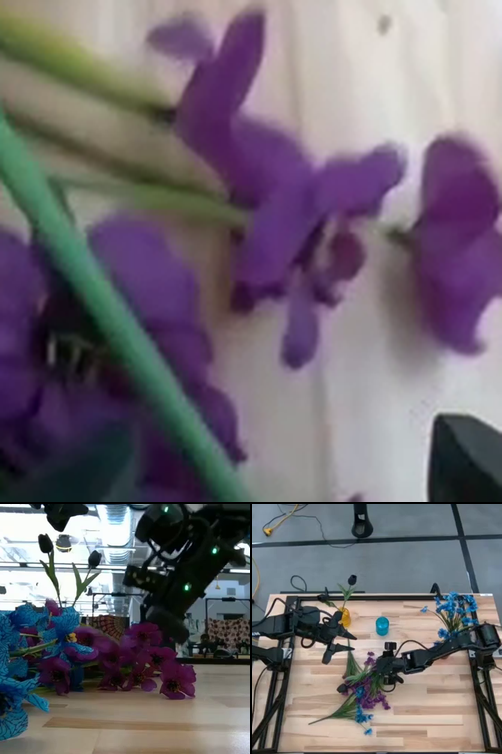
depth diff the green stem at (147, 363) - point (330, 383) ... -3 cm.
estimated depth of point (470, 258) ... 17 cm.
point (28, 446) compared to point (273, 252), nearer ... Point (28, 446).
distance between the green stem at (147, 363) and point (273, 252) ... 4 cm.
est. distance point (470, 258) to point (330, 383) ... 3 cm.
